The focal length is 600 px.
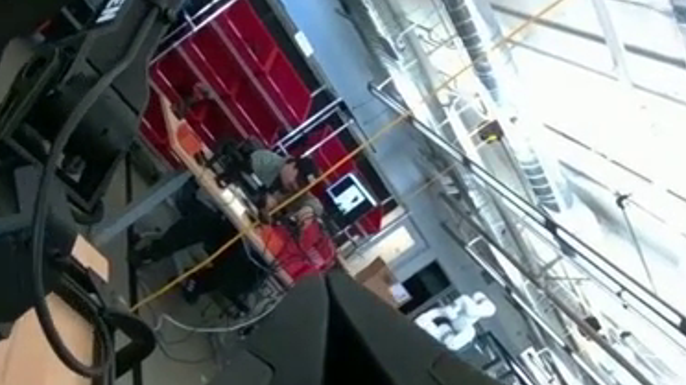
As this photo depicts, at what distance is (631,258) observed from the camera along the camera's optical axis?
16.946 ft

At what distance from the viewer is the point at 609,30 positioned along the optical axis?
3.642 meters

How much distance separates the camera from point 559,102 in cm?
474.8

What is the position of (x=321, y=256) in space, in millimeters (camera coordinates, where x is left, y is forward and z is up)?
(125, 3172, -344)

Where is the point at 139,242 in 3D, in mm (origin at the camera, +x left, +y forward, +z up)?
(1258, 3522, -307)

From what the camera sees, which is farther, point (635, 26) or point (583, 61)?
point (583, 61)

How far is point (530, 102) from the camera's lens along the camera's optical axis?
5.010m

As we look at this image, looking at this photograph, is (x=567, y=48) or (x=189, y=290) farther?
(x=567, y=48)

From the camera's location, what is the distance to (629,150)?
14.306 ft

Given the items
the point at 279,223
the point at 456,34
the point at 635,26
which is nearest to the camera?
the point at 279,223

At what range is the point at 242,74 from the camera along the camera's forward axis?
4.549m

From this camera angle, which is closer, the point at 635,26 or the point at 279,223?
the point at 279,223

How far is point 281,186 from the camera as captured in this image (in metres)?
3.124

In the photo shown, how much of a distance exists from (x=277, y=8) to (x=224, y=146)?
2.171 meters

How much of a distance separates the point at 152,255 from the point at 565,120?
10.820ft

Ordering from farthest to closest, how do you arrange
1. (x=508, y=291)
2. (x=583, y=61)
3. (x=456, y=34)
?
(x=508, y=291)
(x=456, y=34)
(x=583, y=61)

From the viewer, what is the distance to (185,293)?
12.371ft

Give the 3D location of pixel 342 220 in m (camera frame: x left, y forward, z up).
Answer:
(0.028, 4.742, -0.220)

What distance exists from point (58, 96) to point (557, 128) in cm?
506.8

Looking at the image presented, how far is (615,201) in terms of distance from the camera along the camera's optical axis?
4892 millimetres

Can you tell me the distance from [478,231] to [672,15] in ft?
8.715

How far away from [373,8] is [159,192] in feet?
8.968

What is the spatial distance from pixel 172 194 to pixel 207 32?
6.251 ft
